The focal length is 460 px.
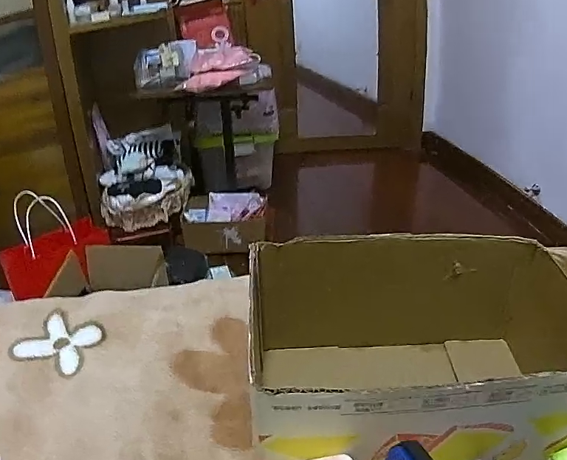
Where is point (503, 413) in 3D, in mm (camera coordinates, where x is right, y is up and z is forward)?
(135, -98, 230)

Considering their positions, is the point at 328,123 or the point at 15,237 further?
the point at 328,123

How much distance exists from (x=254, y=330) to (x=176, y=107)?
138.5 cm

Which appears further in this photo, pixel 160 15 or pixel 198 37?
pixel 198 37

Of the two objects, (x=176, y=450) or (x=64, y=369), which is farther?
(x=64, y=369)

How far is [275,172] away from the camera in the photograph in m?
1.928

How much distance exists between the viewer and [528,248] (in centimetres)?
34.3

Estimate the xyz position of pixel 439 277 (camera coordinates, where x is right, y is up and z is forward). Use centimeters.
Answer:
(12.8, -3.4, 35.4)

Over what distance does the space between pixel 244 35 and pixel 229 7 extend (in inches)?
5.25

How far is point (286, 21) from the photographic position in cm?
179.8

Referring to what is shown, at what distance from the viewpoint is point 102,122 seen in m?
1.385

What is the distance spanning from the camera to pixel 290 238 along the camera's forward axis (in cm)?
144.6

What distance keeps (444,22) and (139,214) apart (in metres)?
1.652

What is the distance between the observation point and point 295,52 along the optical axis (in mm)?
1884

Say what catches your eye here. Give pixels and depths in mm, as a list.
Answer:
- red bag [50, 260]: 803 mm

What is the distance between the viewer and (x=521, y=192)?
161.8 cm

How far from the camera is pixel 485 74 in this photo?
1.720m

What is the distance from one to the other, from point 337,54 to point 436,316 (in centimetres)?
183.2
